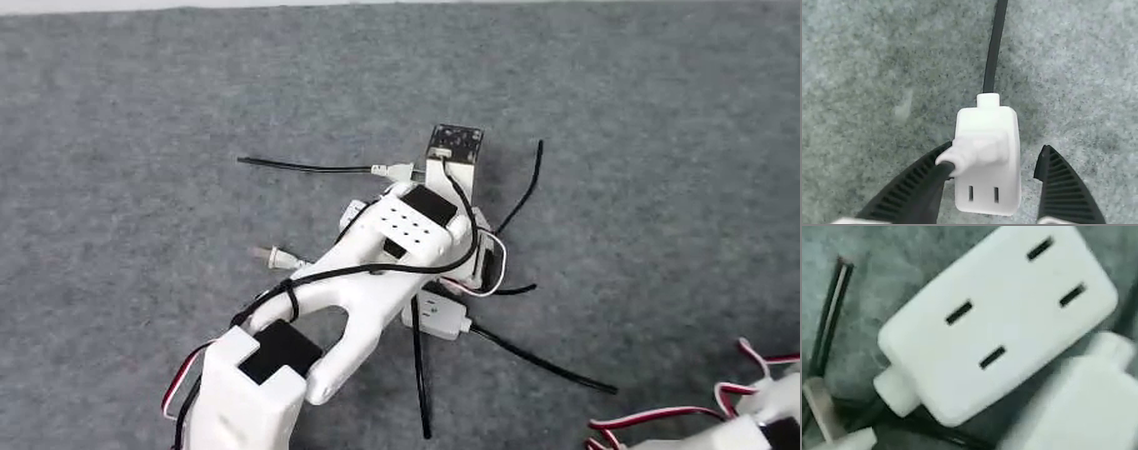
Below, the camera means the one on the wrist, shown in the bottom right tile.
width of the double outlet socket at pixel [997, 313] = 2.9 centimeters
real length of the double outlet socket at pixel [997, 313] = 5.7 centimeters
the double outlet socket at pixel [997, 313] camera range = 10.0 centimeters
